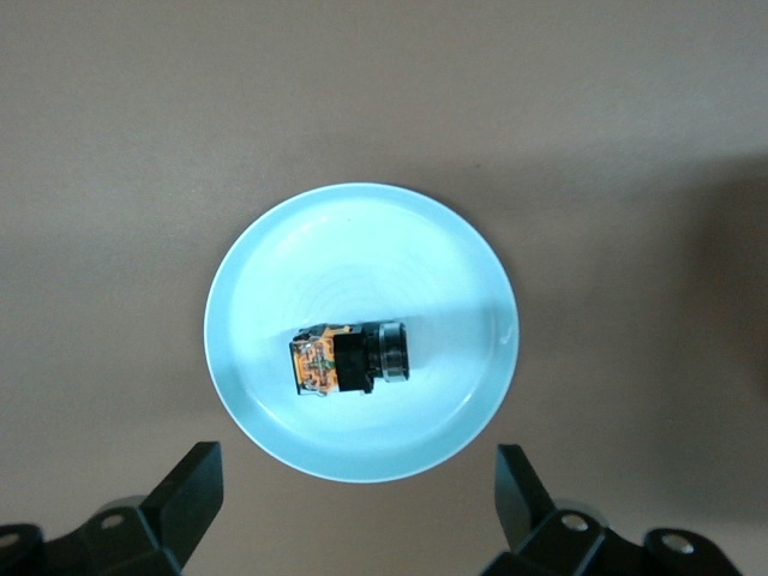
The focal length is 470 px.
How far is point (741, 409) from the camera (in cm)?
31.1
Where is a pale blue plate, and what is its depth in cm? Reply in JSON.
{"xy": [345, 252], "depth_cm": 27.9}
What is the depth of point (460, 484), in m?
0.319
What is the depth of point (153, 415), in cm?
30.5
